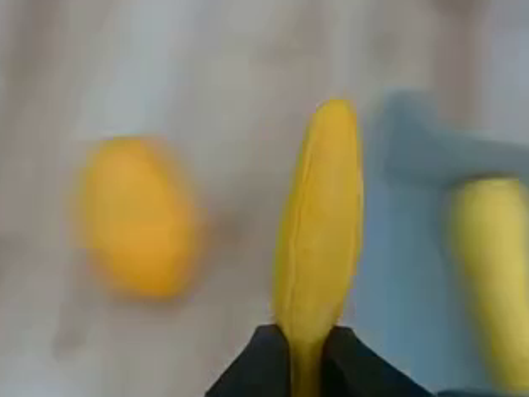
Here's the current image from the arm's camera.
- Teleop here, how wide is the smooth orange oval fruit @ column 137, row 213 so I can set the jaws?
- 5.8 centimeters
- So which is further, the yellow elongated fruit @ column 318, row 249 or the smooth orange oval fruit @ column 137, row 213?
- the smooth orange oval fruit
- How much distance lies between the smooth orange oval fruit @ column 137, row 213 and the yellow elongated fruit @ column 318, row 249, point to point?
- 14.5 centimeters
